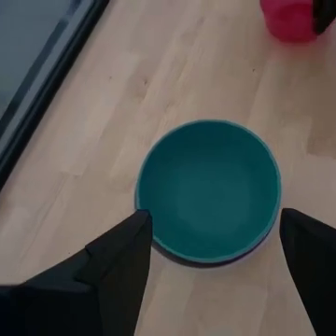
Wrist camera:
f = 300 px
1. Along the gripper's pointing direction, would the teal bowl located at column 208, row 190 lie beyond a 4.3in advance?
yes
